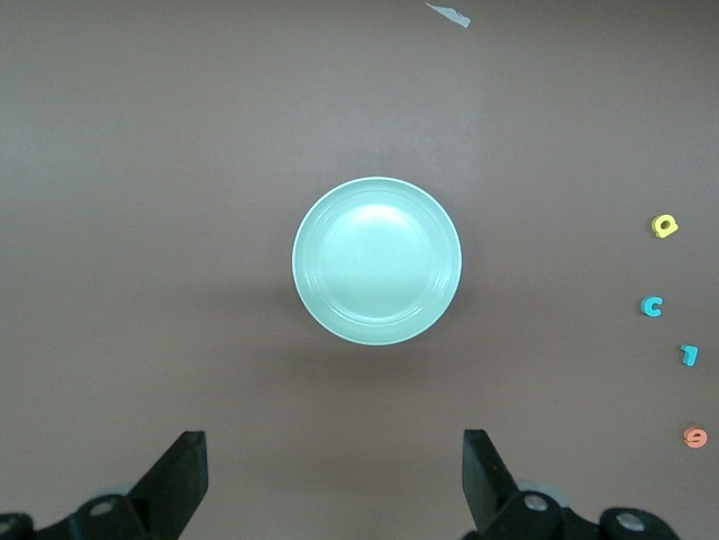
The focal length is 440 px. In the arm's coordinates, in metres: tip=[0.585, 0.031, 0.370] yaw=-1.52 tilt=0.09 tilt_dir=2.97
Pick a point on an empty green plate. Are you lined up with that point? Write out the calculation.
Empty green plate: pixel (376, 259)
Going straight down, the gripper lands at: (360, 272)
Error right in the picture ≈ 0.020 m
Error up in the picture ≈ 0.016 m
Picture right, in the arm's axes = (cos(yaw), sin(yaw)) = (cos(-1.52), sin(-1.52)) = (0.051, -0.999)
Picture up, in the arm's axes = (-sin(yaw), cos(yaw)) = (0.999, 0.051)
Move = error right * picture right + error up * picture up = 0.020 * (0.051, -0.999) + 0.016 * (0.999, 0.051) = (0.017, -0.019) m
New position = tip + move = (0.585, 0.031) + (0.017, -0.019) = (0.602, 0.012) m
Distance to move = sqrt(0.017^2 + (-0.019)^2) = 0.025 m
Lined up (within 0.02 m)? 0.025 >= 0.02, so no
